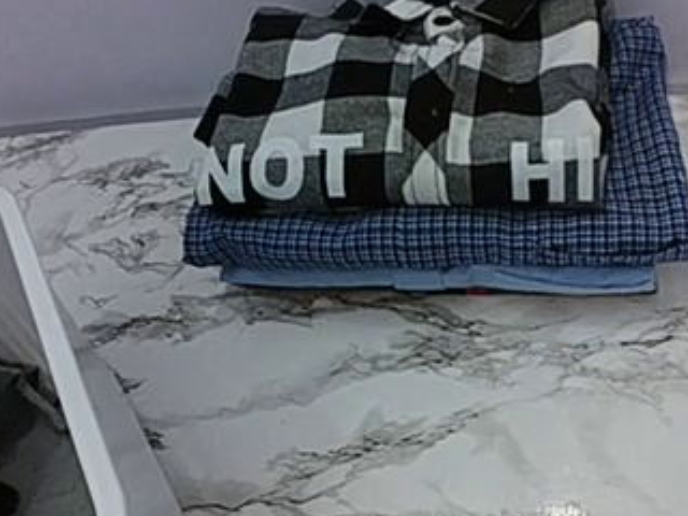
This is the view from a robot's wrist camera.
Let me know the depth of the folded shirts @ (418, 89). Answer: Estimated at 399 millimeters.
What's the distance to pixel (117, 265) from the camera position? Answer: I'd say 566 millimeters.
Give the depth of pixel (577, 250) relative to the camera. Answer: Roughly 374 millimeters.
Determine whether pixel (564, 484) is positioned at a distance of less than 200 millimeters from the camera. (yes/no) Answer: No.
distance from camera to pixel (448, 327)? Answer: Roughly 441 millimeters.
